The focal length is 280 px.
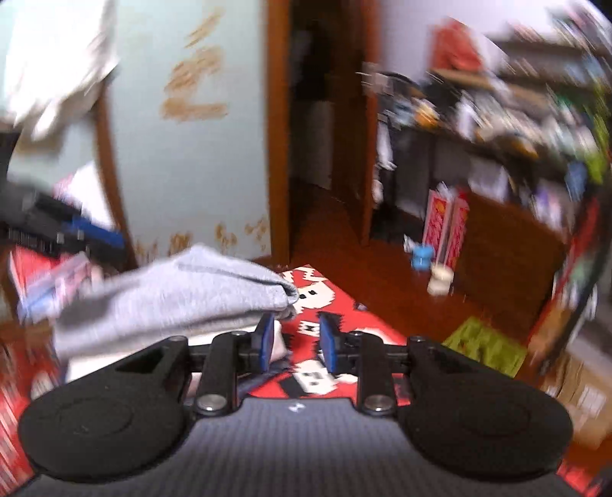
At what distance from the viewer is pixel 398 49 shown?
4.862 feet

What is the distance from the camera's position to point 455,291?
1188 mm

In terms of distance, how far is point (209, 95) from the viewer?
1034 millimetres

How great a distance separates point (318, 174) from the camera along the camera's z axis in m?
2.654

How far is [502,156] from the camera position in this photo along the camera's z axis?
2.939 ft

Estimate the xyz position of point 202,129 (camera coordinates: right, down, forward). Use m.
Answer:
(-0.395, -0.518, 1.086)

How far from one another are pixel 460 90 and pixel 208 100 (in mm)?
1145

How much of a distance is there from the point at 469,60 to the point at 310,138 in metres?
1.763

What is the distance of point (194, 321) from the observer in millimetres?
226

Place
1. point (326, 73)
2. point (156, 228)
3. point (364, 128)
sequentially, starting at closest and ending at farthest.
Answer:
point (156, 228) → point (364, 128) → point (326, 73)

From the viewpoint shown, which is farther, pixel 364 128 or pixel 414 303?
pixel 364 128

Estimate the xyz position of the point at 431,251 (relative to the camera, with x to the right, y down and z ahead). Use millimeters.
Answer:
(717, 3, 1382)

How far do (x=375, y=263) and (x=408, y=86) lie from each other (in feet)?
3.553

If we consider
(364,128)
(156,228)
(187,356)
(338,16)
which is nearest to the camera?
(187,356)

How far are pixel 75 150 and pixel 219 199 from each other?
2.493ft

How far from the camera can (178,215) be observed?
47.80 inches

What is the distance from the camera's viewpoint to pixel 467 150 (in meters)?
1.052

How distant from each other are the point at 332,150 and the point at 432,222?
1252mm

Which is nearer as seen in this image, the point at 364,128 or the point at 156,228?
the point at 156,228

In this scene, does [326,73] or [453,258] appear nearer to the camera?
[453,258]

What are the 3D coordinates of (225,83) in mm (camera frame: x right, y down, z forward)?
(-297, -708, 1031)

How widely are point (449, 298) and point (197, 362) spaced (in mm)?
1328

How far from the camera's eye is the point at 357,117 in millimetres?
1638
